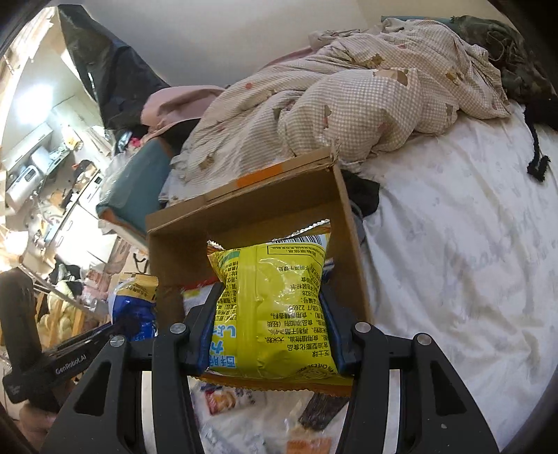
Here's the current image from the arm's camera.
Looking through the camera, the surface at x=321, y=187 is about 23 cm away.
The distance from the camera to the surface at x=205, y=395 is 25 cm.
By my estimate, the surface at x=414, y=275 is 22 cm from the camera.
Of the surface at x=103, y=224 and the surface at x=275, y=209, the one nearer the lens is the surface at x=275, y=209.
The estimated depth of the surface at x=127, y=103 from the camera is 74 cm.
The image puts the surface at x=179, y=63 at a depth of 108 cm.
